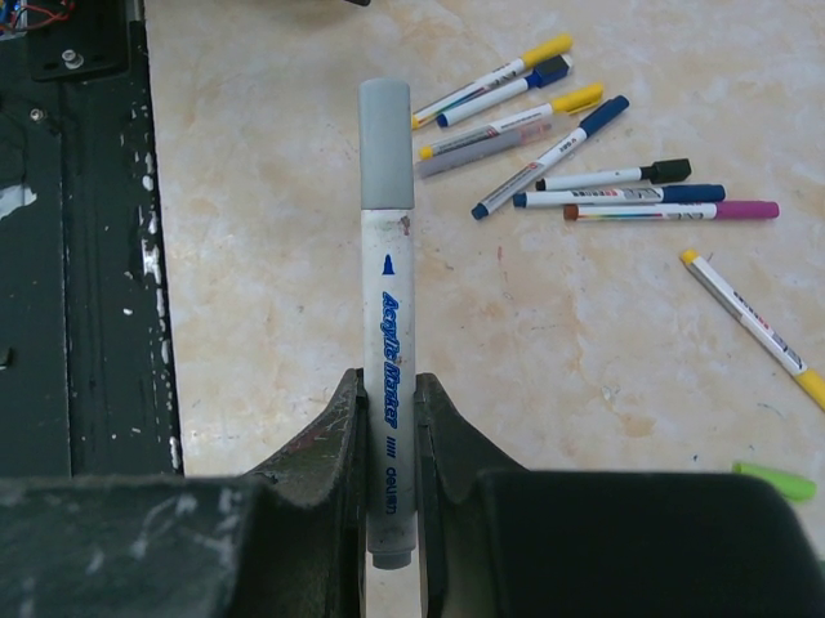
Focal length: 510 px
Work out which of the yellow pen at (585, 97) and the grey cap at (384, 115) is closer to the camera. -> the grey cap
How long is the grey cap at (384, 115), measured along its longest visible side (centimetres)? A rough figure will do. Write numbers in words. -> three centimetres
